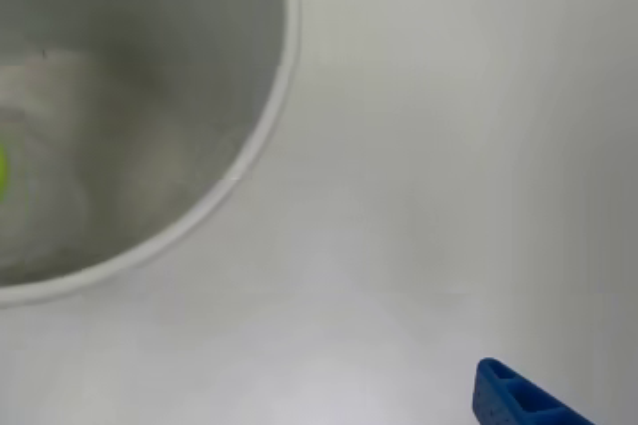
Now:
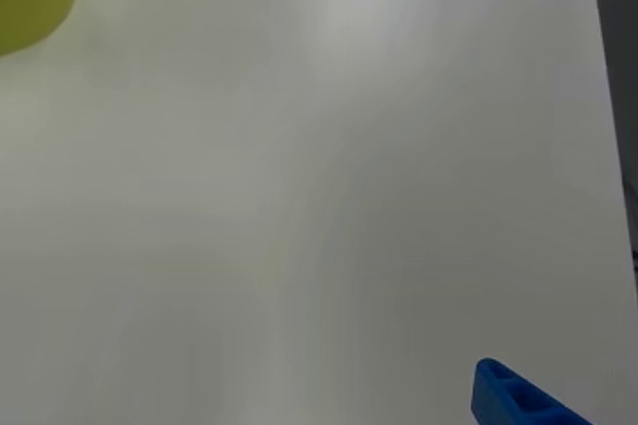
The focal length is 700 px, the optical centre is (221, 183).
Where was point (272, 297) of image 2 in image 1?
[494, 182]
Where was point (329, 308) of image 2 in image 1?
[543, 197]
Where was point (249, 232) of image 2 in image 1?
[479, 118]
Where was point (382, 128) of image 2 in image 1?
[612, 22]
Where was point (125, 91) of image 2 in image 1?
out of view
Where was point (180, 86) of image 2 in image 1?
out of view
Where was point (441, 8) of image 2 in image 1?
out of view
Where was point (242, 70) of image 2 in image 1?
out of view
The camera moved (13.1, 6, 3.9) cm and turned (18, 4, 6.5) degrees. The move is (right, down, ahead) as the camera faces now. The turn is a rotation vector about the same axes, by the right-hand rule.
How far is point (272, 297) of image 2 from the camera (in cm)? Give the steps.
In image 1: (494, 182)
Lens distortion: small
With the camera's turn undone = (494, 182) rotated by (-18, -4, -6.5) degrees = (460, 376)
Parallax in x = 460 - 272 = 188 px
Pixels from centre = 460 - 221 = 239 px
Depth = (focal length * move right - pixels from centre * move ahead) / parallax = (700 * 13.1 - 239 * 3.9) / 188 = (9170 - 932.1) / 188 = 8237.9 / 188 = 43.8 cm
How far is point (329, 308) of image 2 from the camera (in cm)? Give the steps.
In image 1: (543, 197)
Lens distortion: small
With the camera's turn undone = (543, 197) rotated by (-18, -4, -6.5) degrees = (511, 386)
Parallax in x = 511 - 329 = 182 px
Pixels from centre = 511 - 221 = 290 px
Depth = (focal length * move right - pixels from centre * move ahead) / parallax = (700 * 13.1 - 290 * 3.9) / 182 = (9170 - 1131) / 182 = 8039 / 182 = 44.2 cm
